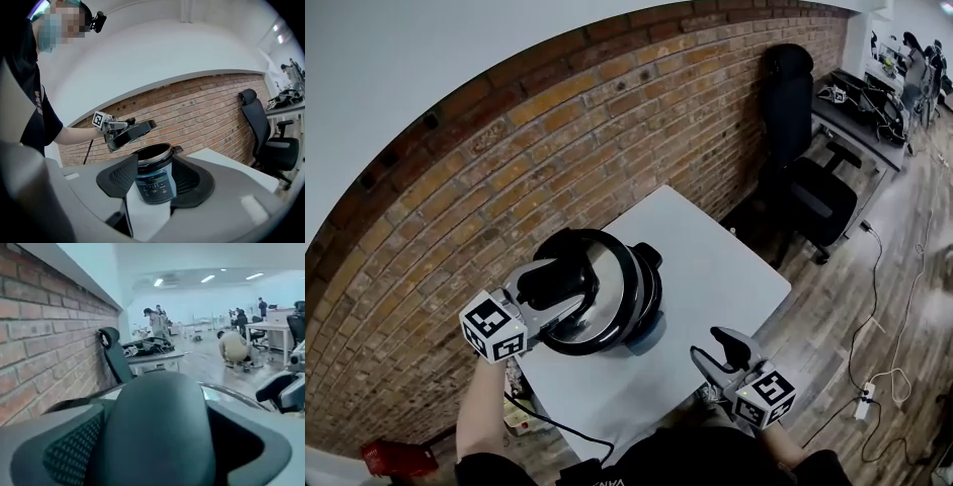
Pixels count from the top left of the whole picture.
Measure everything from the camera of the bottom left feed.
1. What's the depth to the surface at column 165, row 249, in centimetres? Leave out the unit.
252.9
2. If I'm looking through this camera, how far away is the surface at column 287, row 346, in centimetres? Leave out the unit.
237.4
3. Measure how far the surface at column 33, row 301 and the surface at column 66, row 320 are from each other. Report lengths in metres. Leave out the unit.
0.257
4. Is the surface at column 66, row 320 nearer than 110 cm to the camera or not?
Yep
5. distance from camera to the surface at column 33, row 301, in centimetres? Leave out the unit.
42.1
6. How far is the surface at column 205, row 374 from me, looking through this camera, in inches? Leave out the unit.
120.0
